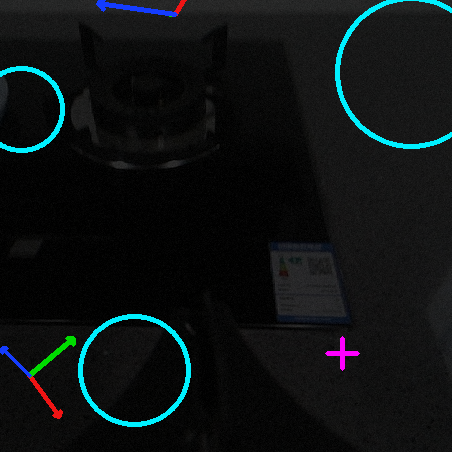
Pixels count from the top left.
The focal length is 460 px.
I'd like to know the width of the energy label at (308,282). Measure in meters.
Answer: about 0.047 m
